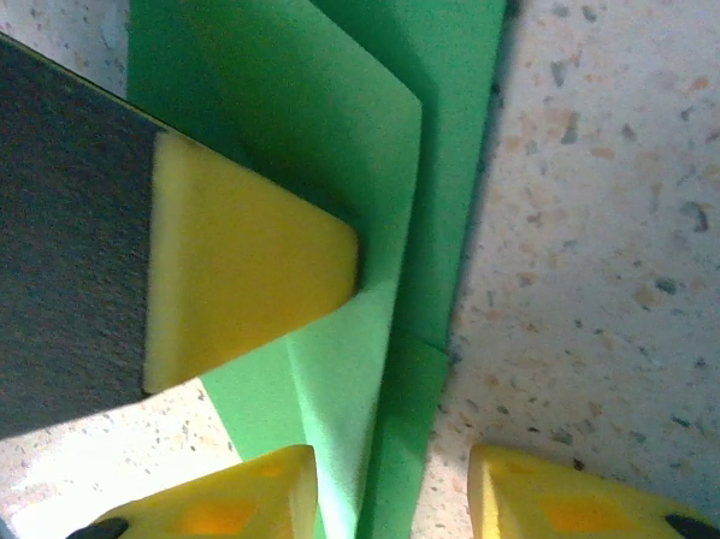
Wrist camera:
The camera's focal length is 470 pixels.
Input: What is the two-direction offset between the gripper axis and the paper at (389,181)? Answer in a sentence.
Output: The in-plane displacement from the gripper axis to the paper at (389,181) amounts to 1 mm left and 53 mm up.
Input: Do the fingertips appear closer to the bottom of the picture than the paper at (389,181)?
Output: Yes.
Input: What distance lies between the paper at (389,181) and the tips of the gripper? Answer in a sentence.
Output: The paper at (389,181) is located 56 mm from the end effector's fingertips.
